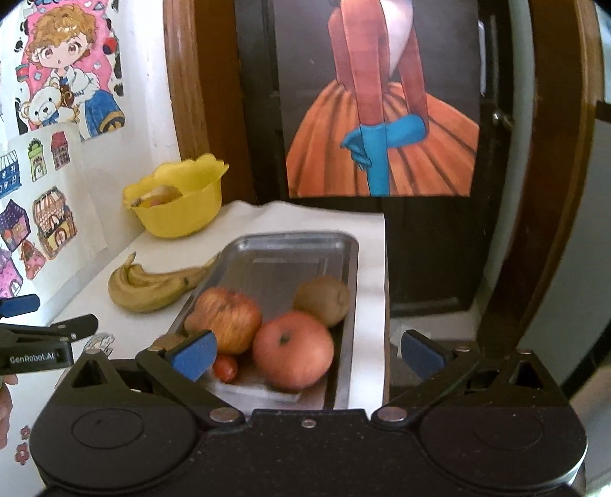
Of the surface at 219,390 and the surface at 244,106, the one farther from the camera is the surface at 244,106.
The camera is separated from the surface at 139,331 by 314 mm.
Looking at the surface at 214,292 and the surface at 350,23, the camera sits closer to the surface at 214,292.
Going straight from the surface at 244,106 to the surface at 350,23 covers 381 mm.
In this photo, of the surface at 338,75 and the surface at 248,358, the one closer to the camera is the surface at 248,358.
